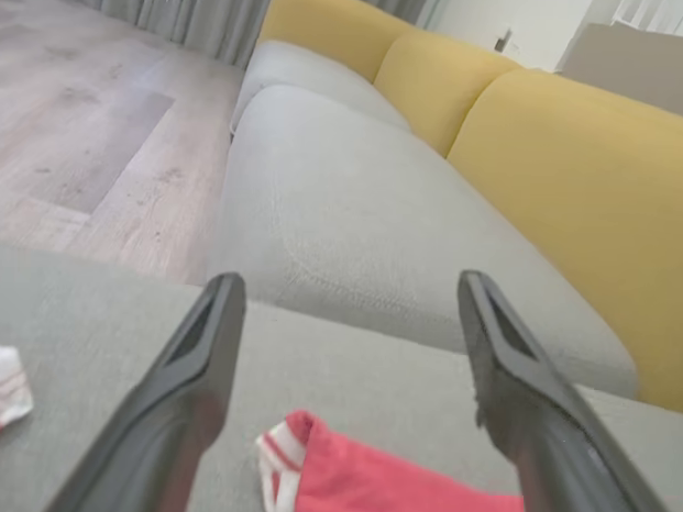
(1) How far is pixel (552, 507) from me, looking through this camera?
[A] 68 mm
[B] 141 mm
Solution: [A]
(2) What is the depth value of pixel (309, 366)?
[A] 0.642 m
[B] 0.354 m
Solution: [B]
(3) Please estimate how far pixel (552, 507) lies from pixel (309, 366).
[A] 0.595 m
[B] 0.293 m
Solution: [B]
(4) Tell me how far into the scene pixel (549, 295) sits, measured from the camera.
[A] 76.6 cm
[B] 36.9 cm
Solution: [A]
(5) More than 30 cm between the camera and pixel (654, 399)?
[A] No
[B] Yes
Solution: [B]
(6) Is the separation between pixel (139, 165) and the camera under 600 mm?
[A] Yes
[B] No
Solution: [B]
